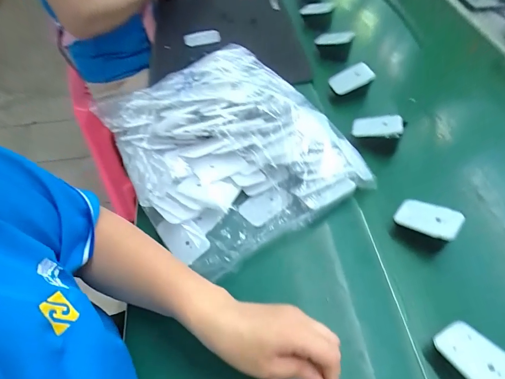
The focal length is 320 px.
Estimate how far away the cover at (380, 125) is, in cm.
47.5
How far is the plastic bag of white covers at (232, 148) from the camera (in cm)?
44.1
